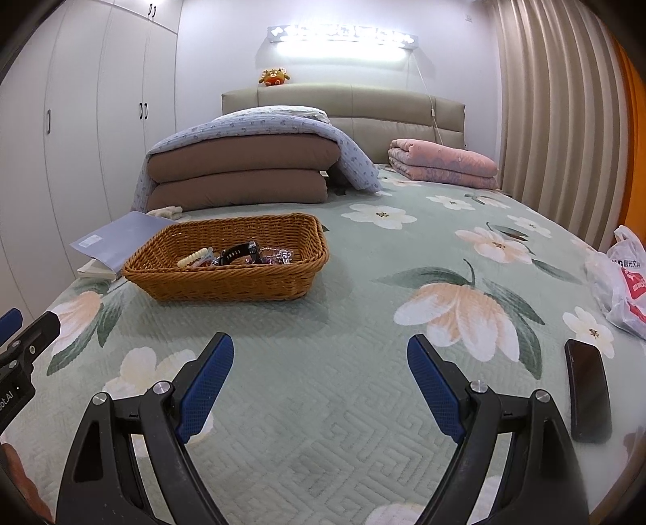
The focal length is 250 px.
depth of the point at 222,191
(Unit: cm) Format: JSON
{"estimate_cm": 68.6}
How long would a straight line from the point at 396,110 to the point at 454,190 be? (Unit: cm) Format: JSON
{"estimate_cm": 87.9}
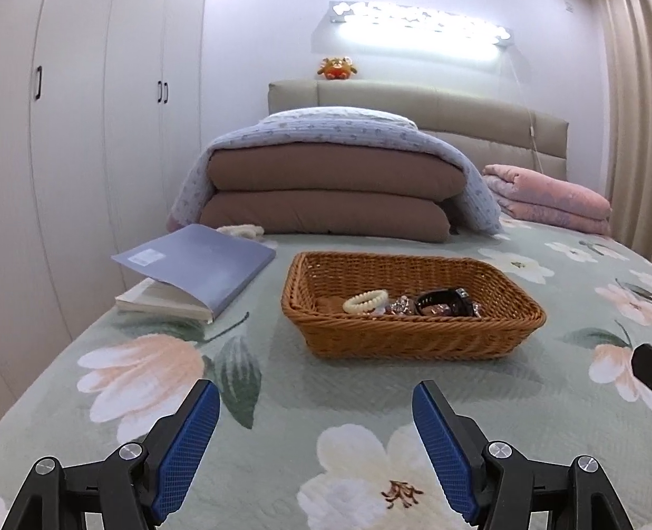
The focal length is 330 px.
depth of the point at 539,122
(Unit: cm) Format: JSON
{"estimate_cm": 157.6}
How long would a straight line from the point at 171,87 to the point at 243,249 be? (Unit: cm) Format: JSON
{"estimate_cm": 155.0}
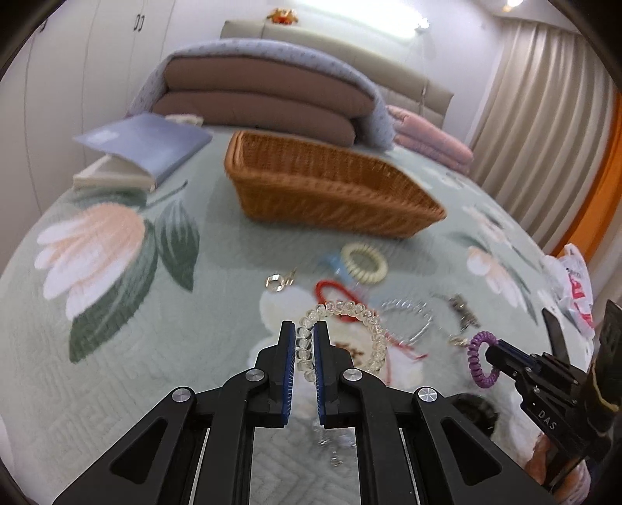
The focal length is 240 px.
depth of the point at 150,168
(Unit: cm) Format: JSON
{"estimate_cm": 25.9}
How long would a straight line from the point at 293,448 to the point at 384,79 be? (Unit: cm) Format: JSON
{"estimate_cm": 202.1}
